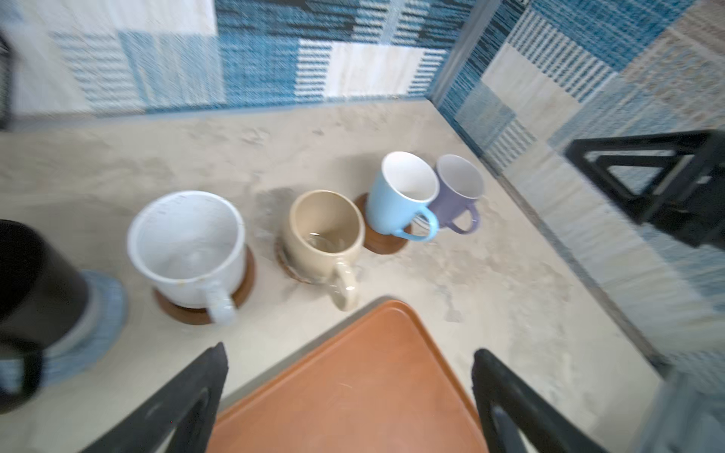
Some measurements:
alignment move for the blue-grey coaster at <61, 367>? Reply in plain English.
The move is 262 mm to the left and 132 mm down.
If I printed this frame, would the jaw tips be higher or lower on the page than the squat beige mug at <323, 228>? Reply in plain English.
In the frame, the jaw tips appear lower than the squat beige mug at <323, 228>.
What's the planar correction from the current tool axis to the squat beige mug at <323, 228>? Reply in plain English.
Aligning the claw with the squat beige mug at <323, 228> in the gripper's frame takes 31 mm to the left and 85 mm down.
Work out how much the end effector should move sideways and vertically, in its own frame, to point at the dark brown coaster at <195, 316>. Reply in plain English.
To line the gripper up with the dark brown coaster at <195, 316> in its own frame, it should move 166 mm to the left and 128 mm down.
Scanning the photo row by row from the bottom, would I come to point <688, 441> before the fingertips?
Yes.
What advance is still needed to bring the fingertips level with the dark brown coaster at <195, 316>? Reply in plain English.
Estimated 145 mm.
